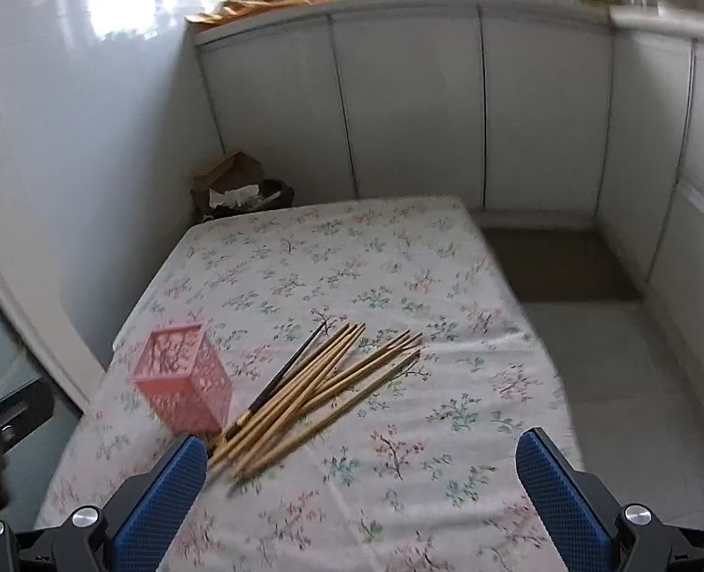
Give me the range from the camera to point (32, 363). A rough figure will do. Write numbers in words.
Answer:
thirty-six centimetres
Distance, point (498, 30) to point (32, 363)? A rough figure will do. Write numbers in words.
Answer:
one hundred twenty-two centimetres
From the camera's point of view, which is nearer: point (344, 461) or point (543, 125)?
Answer:
point (344, 461)
So how far away from us is point (193, 161) in this picture? A rough figure will do. Write numbers in words.
Answer:
ninety-eight centimetres
I'm trying to tell which is farther from the camera, point (678, 241) or point (498, 30).
Answer:
point (498, 30)
